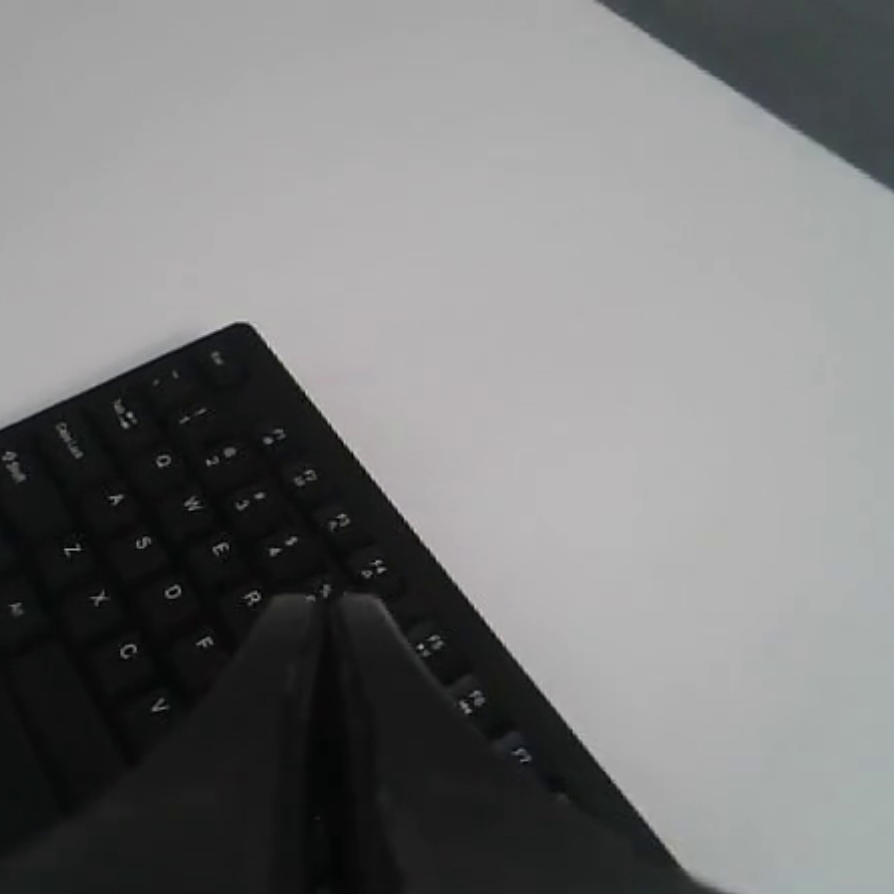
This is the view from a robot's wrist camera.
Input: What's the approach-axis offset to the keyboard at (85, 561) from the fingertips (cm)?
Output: 16.3 centimeters
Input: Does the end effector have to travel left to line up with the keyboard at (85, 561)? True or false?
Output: true
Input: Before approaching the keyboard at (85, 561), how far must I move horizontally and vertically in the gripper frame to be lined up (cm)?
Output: 6.6 centimeters left, 6.2 centimeters down
